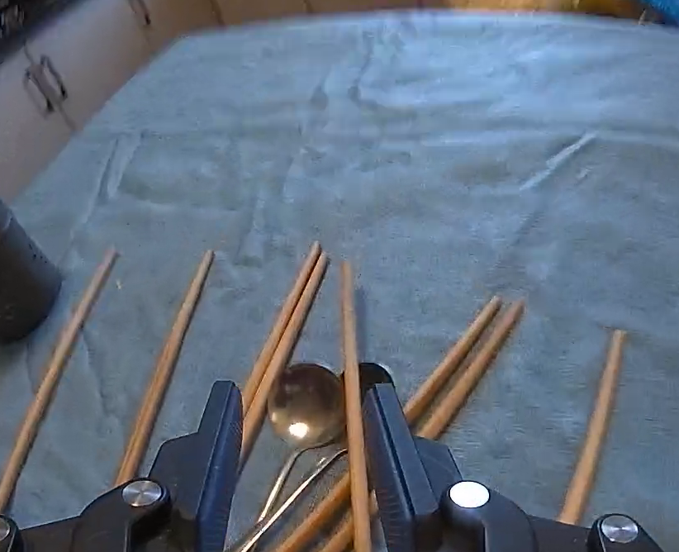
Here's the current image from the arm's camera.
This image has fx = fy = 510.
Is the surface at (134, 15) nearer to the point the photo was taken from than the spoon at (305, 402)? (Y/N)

N.

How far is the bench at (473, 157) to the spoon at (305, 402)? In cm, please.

20.3 cm.

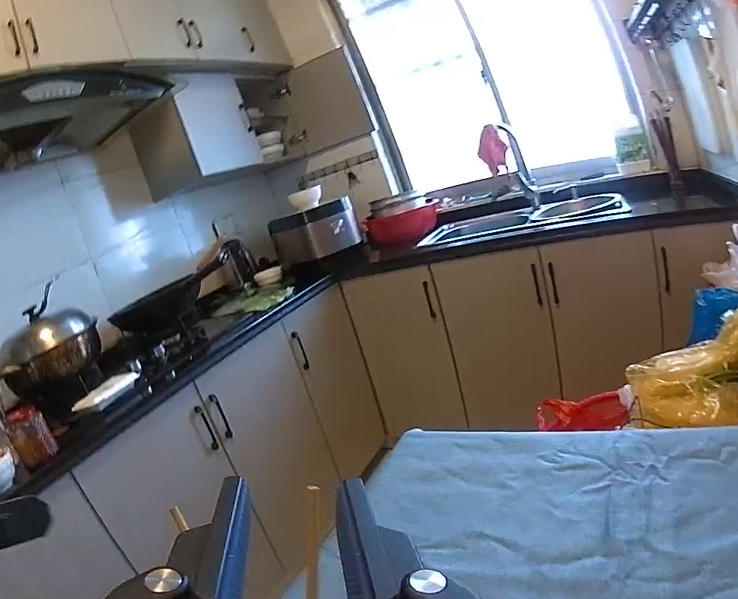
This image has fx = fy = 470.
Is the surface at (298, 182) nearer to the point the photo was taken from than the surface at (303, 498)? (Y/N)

N.

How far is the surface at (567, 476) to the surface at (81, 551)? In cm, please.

89.8 cm.

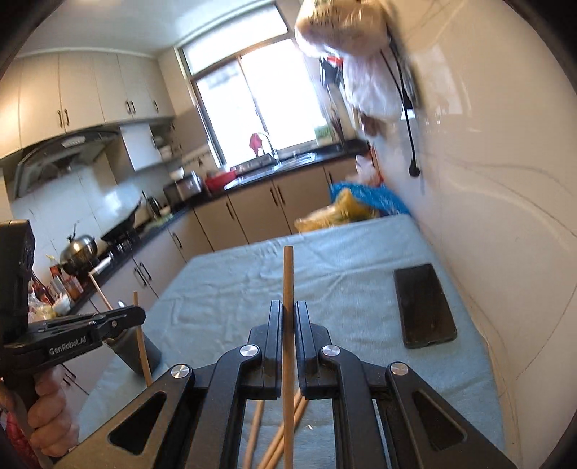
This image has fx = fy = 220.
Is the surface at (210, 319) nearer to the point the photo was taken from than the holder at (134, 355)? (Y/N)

N.

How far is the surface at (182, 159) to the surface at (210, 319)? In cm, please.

218.8 cm.

